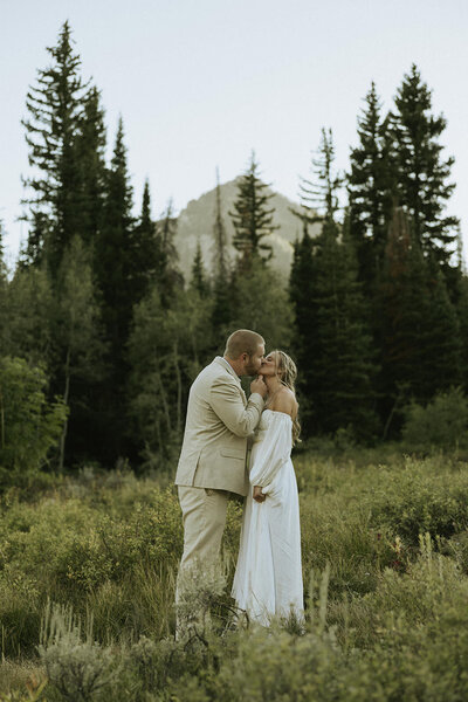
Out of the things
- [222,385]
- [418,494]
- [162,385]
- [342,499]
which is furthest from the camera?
[162,385]

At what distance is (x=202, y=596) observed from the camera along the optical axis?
419cm

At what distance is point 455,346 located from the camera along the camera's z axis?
35.9m

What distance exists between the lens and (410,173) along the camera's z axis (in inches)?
1898

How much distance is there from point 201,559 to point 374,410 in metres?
34.8

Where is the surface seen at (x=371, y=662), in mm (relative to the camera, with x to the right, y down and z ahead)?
(630, 1430, 3102)

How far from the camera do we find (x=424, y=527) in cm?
757

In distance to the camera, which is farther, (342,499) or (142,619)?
(342,499)

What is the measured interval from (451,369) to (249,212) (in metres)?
21.3

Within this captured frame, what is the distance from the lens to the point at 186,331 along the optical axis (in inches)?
1382

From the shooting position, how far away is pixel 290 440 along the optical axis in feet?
18.2

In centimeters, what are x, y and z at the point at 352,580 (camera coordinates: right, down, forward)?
(115, 223, 656)

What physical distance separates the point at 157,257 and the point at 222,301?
330 inches

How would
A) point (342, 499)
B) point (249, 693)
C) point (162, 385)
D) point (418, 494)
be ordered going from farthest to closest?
1. point (162, 385)
2. point (342, 499)
3. point (418, 494)
4. point (249, 693)

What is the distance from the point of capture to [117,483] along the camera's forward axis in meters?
18.0

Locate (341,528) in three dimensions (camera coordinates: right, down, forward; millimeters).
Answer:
(1251, 2071, 7902)

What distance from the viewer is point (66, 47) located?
45.7 metres

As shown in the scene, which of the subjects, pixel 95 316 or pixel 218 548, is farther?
pixel 95 316

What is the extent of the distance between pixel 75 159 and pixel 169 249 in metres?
9.42

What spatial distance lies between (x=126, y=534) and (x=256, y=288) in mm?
27746

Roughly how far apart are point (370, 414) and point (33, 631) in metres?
31.0

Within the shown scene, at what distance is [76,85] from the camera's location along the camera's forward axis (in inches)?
1793

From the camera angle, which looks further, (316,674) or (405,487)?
(405,487)
